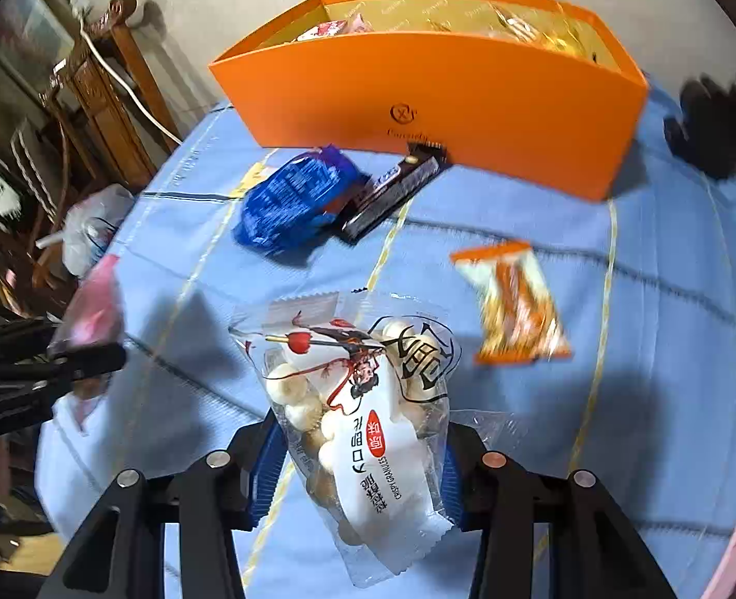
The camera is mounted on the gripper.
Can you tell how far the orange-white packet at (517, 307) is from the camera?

18.4 centimeters

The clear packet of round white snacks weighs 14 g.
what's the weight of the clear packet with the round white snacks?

The clear packet weighs 14 g.

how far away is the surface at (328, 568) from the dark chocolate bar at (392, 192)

26.1 centimeters

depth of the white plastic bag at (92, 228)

59.6 centimeters

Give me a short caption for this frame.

Robot gripper sorting wrapped snacks

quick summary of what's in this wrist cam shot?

A gripper has a clear snack packet between its jaws above a blue cloth-covered table, with other wrapped snacks and an orange box nearby.

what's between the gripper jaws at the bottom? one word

packet

